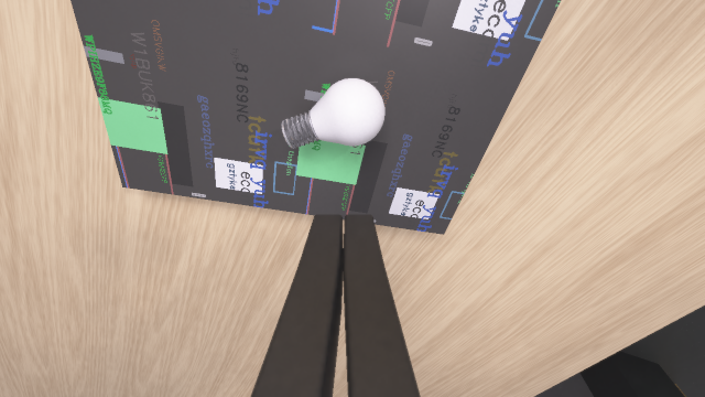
Prompt: Give me the depth of the bulb at (339,116). A rough figure will do.
Response: About 12 centimetres.

Prompt: For this image, determine the depth of the book at (273,64). A rough figure will do.
Response: About 14 centimetres.

Prompt: Of the spot at (263,217) and the spot at (429,369), which is a longer way from the camera?
Response: The spot at (429,369).

Prompt: Does the spot at (520,303) lie farther from the camera than the spot at (107,168)? (yes/no)
Response: Yes.

